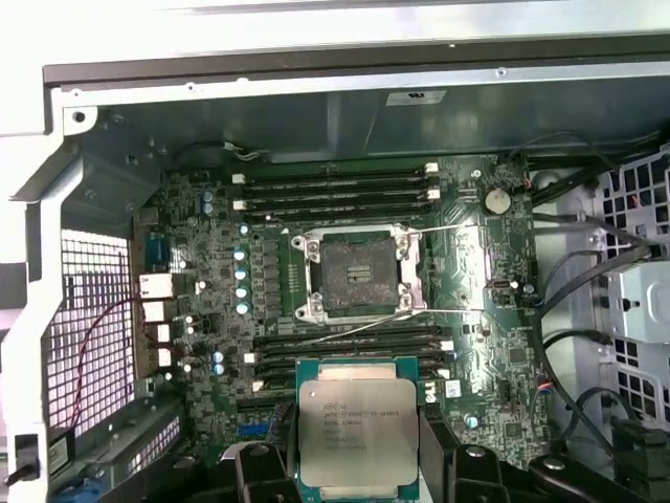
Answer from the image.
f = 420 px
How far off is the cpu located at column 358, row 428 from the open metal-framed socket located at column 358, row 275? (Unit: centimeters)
~18.4 centimeters
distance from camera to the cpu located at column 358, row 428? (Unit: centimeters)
~14.9 centimeters
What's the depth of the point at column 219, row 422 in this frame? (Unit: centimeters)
~32.2 centimeters
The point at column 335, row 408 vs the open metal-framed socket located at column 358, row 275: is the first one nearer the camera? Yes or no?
yes
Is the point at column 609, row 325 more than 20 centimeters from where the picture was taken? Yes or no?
yes
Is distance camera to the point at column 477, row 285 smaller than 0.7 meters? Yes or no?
yes
